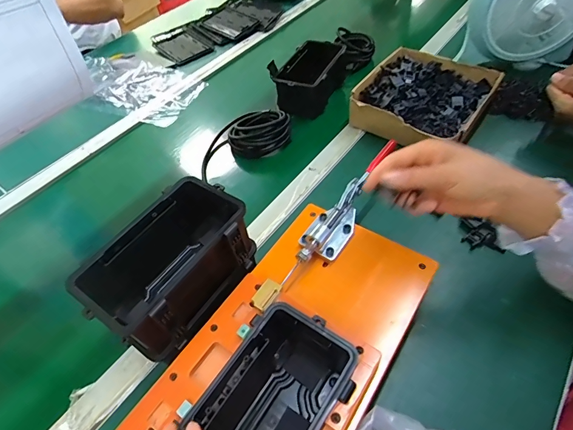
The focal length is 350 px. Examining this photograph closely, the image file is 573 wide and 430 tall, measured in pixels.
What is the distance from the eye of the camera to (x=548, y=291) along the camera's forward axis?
0.441 meters

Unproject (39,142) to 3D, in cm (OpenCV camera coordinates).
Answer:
(-52.7, -15.5, 75.7)

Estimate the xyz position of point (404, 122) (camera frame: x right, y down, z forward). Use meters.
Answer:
(0.199, -0.155, 0.596)

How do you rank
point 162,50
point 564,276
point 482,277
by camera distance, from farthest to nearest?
point 162,50
point 482,277
point 564,276

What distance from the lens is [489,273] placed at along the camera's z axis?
0.473 m

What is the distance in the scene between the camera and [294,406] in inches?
14.43

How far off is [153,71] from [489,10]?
2.395ft

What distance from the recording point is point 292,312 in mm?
353

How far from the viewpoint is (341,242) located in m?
0.426

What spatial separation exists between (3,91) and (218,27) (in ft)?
2.908

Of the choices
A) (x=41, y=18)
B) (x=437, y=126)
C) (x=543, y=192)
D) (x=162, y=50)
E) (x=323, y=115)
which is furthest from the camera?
(x=162, y=50)

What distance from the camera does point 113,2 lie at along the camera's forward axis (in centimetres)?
106.5

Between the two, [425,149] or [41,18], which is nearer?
[41,18]

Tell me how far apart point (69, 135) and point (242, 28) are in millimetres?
541

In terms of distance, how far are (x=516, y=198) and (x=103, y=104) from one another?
0.828 m

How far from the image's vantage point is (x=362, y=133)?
66.7 centimetres

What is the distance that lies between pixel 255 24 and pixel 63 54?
856mm

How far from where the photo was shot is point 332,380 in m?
0.378

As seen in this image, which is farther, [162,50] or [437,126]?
[162,50]

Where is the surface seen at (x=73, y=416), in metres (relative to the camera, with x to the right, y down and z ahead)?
(-0.246, 0.234, 0.410)

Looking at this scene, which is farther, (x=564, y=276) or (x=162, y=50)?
(x=162, y=50)

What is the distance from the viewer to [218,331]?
1.161 ft

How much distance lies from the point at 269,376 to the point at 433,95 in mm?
585
